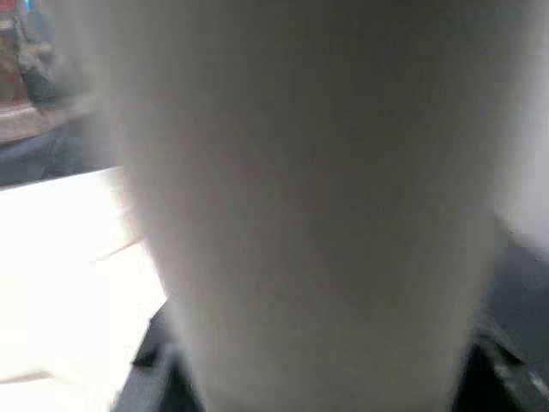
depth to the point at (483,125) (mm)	44
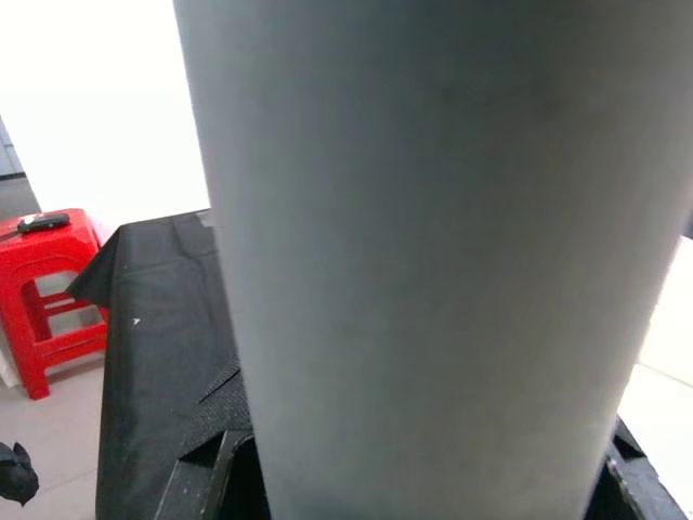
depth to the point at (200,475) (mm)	61
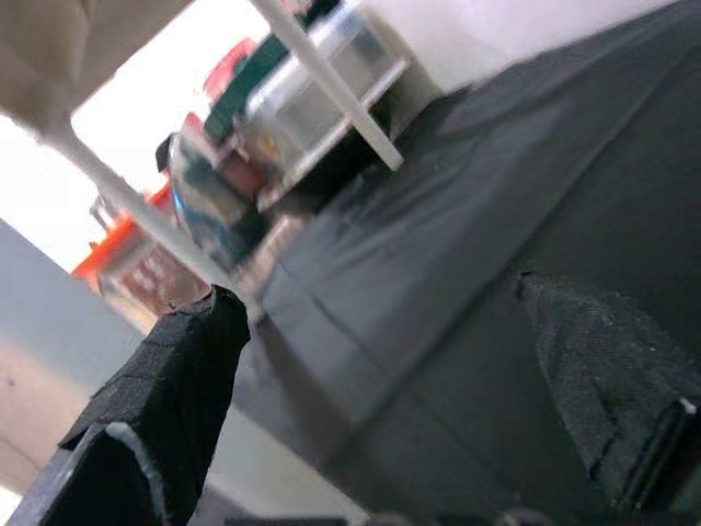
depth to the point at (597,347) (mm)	75
